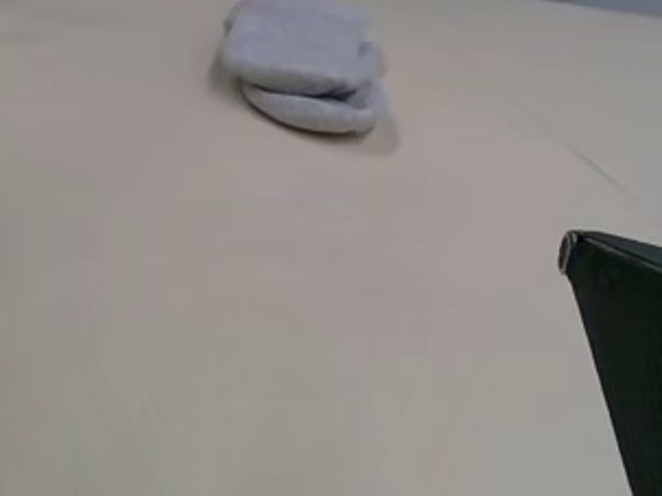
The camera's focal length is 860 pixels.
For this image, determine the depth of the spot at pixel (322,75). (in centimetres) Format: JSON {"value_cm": 41.5}
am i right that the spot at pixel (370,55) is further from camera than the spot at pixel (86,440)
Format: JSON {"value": true}
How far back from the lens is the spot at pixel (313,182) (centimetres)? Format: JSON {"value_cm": 37.0}
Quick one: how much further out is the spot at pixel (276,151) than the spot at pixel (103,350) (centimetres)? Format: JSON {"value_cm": 14.3}
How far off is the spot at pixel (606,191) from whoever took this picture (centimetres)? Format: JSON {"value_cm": 45.1}
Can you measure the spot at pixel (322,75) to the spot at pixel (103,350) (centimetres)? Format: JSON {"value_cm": 21.5}
